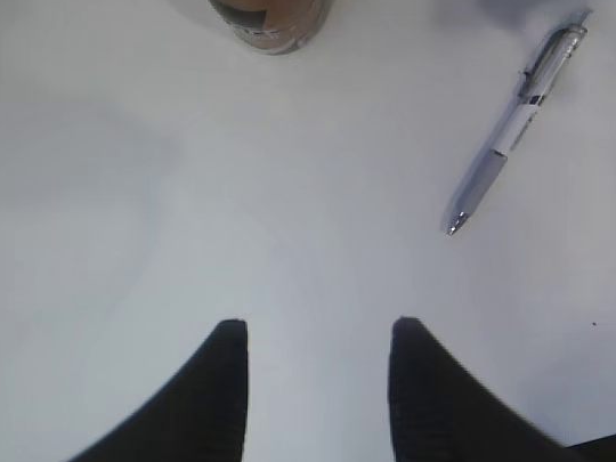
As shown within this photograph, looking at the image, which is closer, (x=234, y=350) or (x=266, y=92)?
(x=234, y=350)

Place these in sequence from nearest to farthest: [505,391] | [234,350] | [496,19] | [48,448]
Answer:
[234,350], [496,19], [505,391], [48,448]

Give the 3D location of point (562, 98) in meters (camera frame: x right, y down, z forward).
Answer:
(0.149, -0.078, 0.329)

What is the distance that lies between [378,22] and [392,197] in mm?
106

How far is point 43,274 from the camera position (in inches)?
14.57

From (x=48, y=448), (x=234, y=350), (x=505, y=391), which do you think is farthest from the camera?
(x=48, y=448)

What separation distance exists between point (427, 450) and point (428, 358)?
0.015 metres

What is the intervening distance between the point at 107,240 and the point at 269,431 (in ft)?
0.532

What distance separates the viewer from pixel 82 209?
363mm

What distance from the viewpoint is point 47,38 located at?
351 mm

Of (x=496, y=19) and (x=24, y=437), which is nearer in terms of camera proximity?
(x=496, y=19)

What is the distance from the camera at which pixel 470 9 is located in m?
0.328

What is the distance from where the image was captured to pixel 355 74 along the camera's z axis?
13.29 inches

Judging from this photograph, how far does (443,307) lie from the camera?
1.148ft

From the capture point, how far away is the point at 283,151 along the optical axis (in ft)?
1.138

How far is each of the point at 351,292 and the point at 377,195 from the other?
0.207ft

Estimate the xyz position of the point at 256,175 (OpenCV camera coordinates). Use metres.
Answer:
(-0.033, -0.035, 0.350)

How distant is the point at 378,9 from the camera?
0.332 m

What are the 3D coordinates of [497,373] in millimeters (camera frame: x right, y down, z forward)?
(117, 88, 352)

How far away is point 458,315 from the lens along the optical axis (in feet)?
1.147

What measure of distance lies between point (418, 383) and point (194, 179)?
280mm

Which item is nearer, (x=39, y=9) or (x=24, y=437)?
(x=39, y=9)

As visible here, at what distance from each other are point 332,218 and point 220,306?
92 mm
